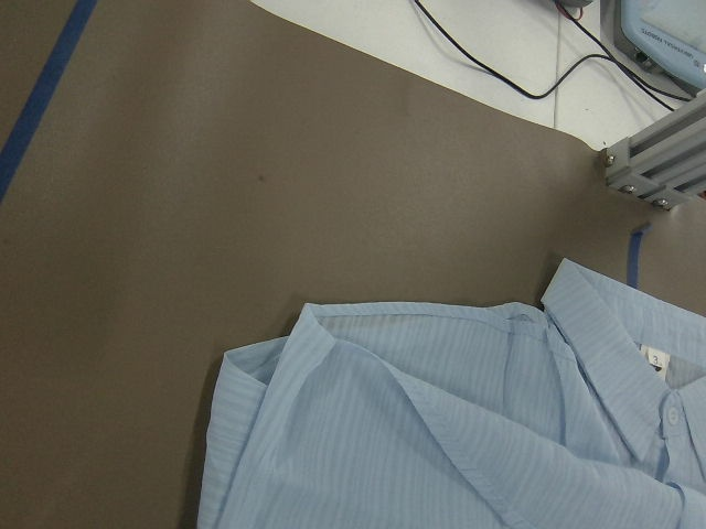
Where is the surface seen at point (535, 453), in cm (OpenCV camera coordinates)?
(10.9, 11.2, 30.7)

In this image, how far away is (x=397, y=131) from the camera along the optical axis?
0.34 metres

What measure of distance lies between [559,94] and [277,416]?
0.48 metres

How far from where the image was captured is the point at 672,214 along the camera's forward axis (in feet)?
1.34

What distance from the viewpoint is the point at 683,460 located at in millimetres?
345

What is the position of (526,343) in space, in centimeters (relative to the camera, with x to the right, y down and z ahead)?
(11.0, 4.8, 32.8)

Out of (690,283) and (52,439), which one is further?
(690,283)

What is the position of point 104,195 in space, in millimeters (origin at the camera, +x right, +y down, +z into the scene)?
(-128, -37, 263)

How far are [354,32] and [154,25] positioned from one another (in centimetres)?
23.6

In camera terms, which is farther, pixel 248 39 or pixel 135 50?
pixel 248 39

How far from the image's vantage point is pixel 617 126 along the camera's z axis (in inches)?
22.94

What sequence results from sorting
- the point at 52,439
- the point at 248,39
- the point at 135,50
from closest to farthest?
1. the point at 52,439
2. the point at 135,50
3. the point at 248,39

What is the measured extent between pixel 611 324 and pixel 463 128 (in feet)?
0.56

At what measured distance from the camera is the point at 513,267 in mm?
343

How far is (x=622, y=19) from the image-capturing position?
60.2cm

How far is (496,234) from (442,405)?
0.400ft

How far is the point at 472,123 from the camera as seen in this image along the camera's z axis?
0.36 metres

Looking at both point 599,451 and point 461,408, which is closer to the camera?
point 461,408

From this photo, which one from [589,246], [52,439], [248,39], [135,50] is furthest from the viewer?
[589,246]

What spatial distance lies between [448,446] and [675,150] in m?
0.25

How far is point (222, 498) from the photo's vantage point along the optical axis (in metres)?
0.24

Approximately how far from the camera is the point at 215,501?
0.793 ft

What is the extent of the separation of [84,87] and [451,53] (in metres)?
0.37
